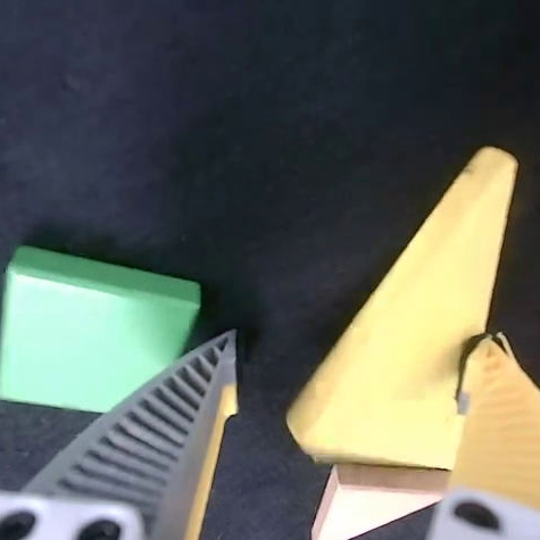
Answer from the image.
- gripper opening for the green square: 1.4 in
